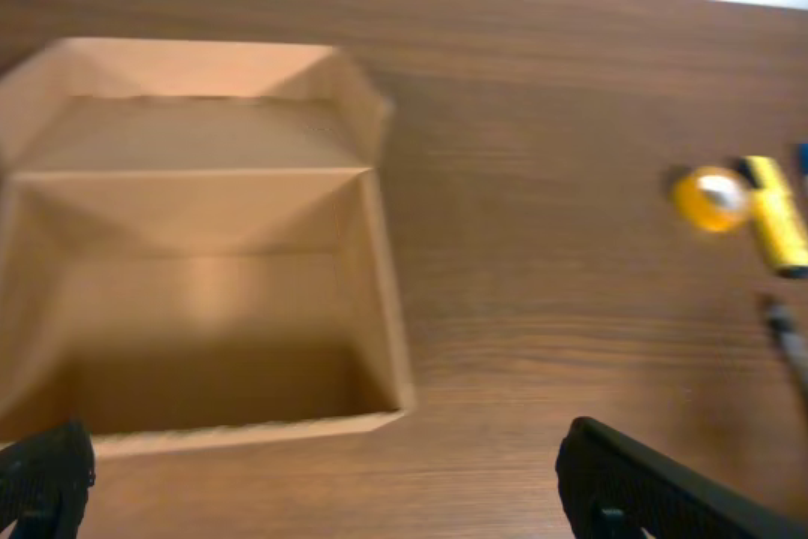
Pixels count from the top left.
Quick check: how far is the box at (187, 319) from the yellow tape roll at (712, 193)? 44.7 centimetres
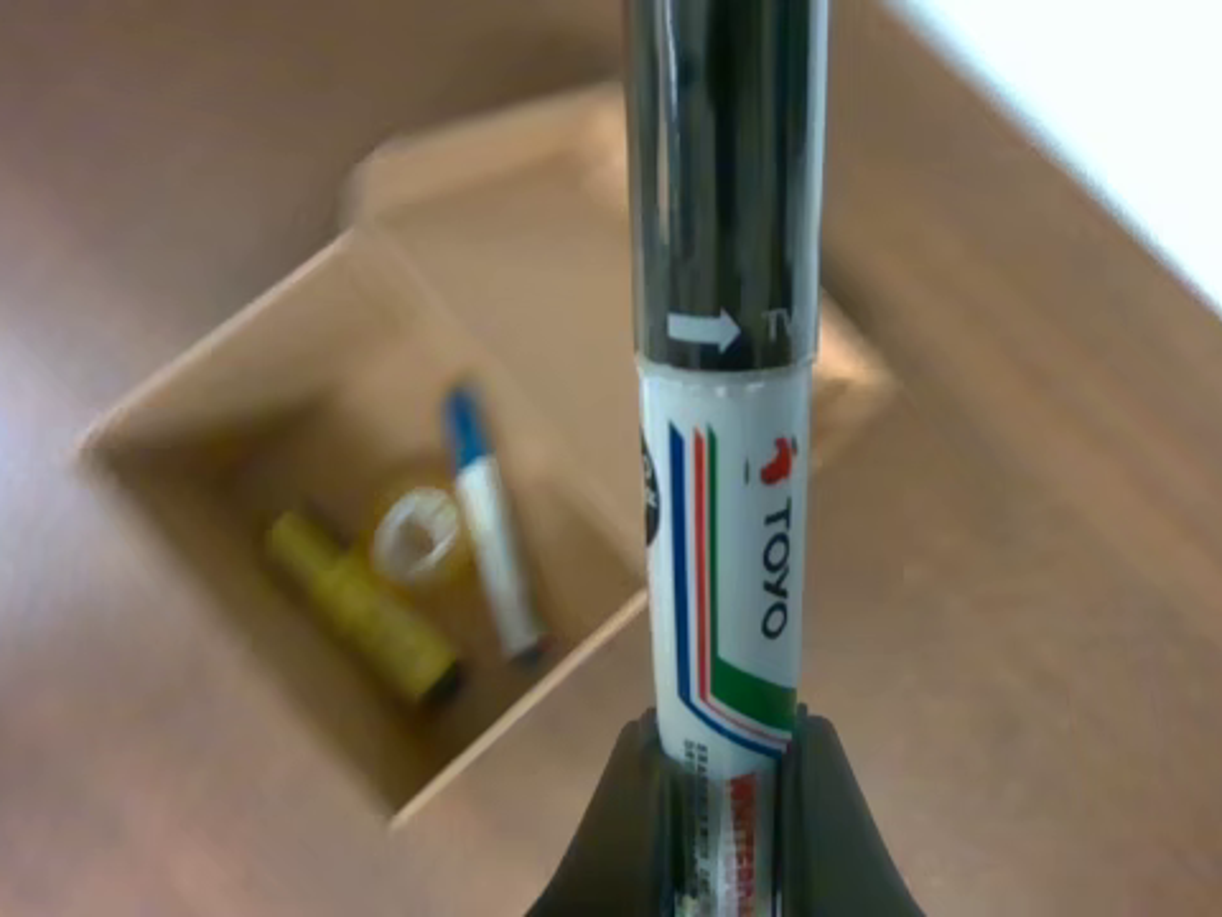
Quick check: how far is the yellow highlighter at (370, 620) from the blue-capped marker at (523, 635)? 7.2 centimetres
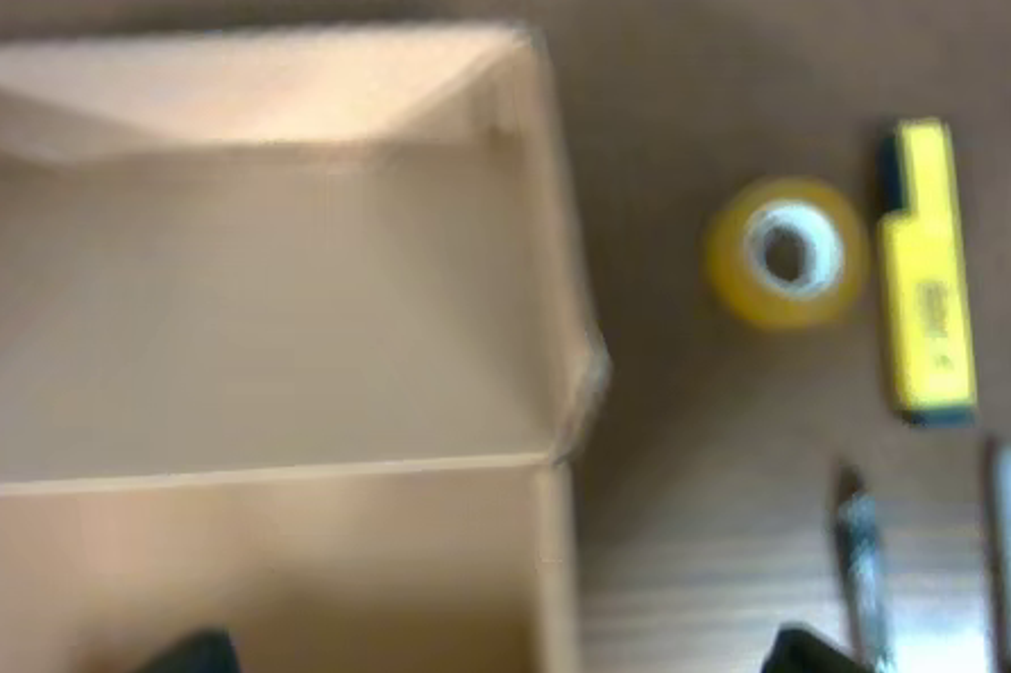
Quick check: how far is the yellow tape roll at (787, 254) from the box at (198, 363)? 22.4 centimetres
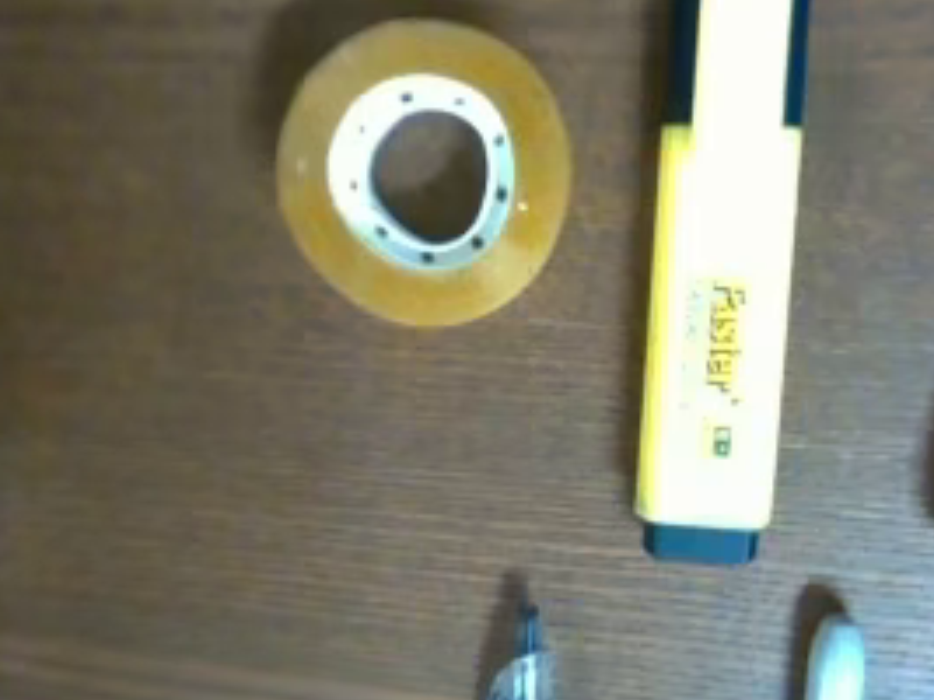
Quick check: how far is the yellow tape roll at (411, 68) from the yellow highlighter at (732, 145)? 6.0 centimetres
